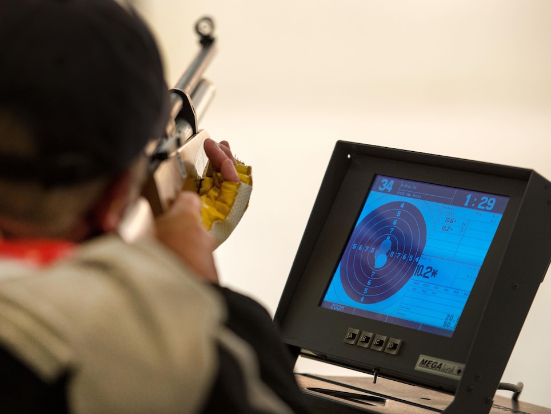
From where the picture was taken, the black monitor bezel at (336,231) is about 4.1ft away.
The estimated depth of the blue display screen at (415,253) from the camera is 3.9ft.
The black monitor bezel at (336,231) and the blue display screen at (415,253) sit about 0.4ft from each other.
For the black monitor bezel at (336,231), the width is 0.9ft.
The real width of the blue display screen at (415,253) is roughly 0.7ft.
